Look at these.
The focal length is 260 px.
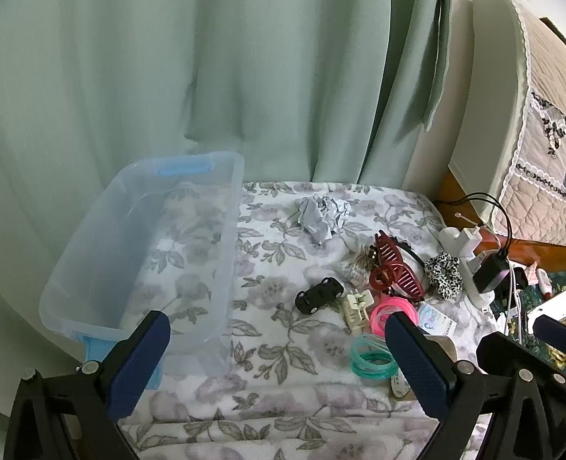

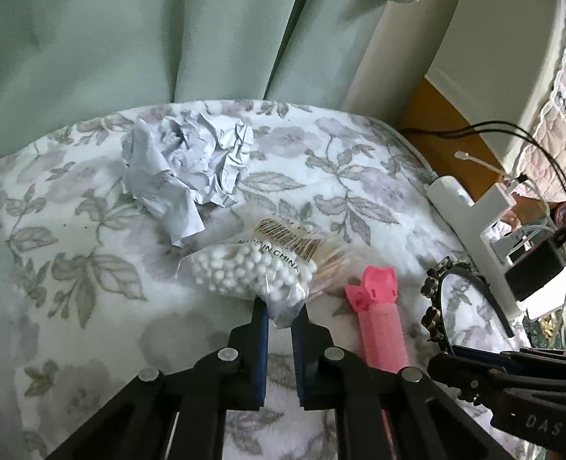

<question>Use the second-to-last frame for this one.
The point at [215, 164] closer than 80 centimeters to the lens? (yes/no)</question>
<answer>Yes.</answer>
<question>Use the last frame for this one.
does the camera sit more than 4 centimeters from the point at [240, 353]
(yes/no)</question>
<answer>Yes.</answer>
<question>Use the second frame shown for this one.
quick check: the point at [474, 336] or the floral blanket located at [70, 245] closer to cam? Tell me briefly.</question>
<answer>The closer one is the floral blanket located at [70, 245].</answer>
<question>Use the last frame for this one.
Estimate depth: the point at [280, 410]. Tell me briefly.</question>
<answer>About 11.2 centimeters.</answer>
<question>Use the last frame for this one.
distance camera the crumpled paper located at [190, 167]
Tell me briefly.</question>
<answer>13.5 centimeters, roughly.</answer>
